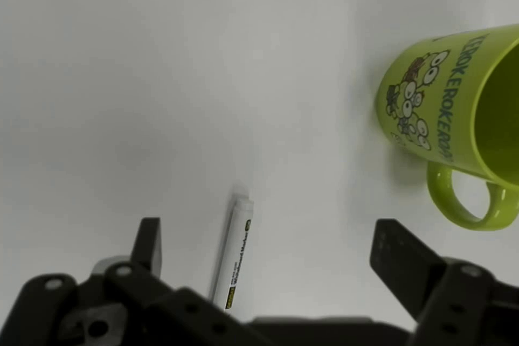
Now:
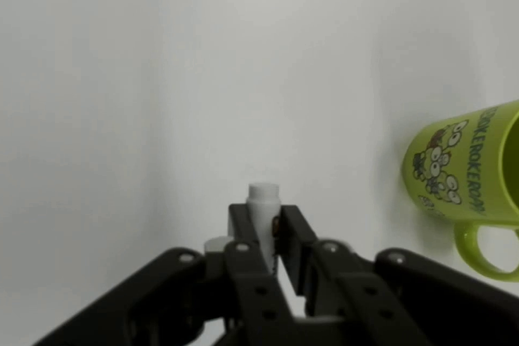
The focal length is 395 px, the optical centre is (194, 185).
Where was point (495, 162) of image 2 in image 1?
[467, 114]
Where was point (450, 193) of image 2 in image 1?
[420, 138]
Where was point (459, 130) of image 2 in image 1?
[437, 63]
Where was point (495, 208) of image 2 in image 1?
[463, 162]
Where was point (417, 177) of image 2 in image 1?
[389, 113]
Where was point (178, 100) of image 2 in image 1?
[112, 38]
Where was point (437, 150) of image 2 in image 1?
[412, 86]
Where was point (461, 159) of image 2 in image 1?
[434, 103]
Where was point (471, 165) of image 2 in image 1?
[442, 113]
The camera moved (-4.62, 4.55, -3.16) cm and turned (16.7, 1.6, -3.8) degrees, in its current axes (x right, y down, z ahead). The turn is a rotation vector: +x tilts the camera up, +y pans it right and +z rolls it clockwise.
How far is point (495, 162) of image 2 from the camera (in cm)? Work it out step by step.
Match in image 1: (467, 114)
Lens distortion: small
Without the rotation = (467, 114) rotated by (-16.7, -1.6, 3.8) degrees = (450, 248)
Shift in y = 248 − 162 = 86 px
Pixels from centre = 248 − 185 = 63 px
Depth = (focal length × move down − pixels from centre × move ahead) / shift = (395 × 4.55 − 63 × (-3.16)) / 86 = (1797.25 − (-199.08)) / 86 = 1996.33 / 86 = 23.2 cm
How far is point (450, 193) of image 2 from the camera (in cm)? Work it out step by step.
Match in image 1: (420, 138)
Lens distortion: small
Without the rotation = (420, 138) rotated by (-16.7, -1.6, 3.8) degrees = (407, 269)
Shift in y = 269 − 193 = 76 px
Pixels from centre = 269 − 185 = 84 px
Depth = (focal length × move down − pixels from centre × move ahead) / shift = (395 × 4.55 − 84 × (-3.16)) / 76 = (1797.25 − (-265.44)) / 76 = 2062.69 / 76 = 27.1 cm
